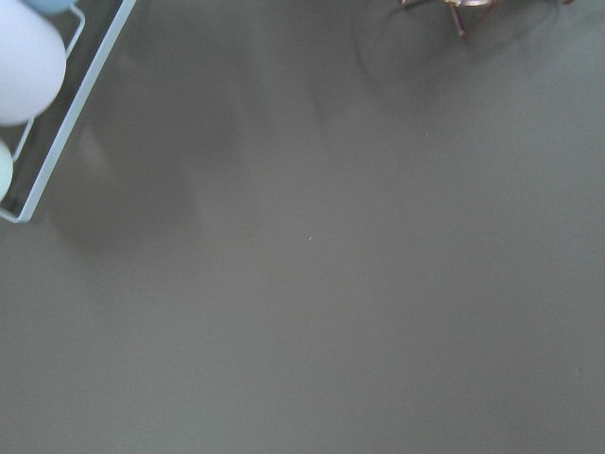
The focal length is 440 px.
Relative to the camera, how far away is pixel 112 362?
0.354 m

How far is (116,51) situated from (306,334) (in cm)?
27.0

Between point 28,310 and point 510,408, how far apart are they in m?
0.398

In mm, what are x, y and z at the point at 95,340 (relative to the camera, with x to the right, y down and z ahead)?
(-166, 89, 353)

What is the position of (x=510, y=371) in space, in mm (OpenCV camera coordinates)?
(169, 115, 357)

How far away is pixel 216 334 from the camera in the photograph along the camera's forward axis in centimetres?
35.4

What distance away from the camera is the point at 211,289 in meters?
0.352

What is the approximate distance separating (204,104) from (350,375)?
246 mm

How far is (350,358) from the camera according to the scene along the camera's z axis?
1.166 ft

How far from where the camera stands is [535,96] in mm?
349

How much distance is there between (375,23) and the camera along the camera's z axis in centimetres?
34.5

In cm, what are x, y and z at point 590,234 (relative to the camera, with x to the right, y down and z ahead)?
(23.2, 0.4, 35.4)

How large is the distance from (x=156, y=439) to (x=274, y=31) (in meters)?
0.341

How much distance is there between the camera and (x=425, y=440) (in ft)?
1.176

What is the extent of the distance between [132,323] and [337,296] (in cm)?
16.6

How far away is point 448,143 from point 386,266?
110 millimetres

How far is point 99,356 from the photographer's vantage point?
35.4cm

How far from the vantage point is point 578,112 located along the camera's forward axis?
35.0 centimetres
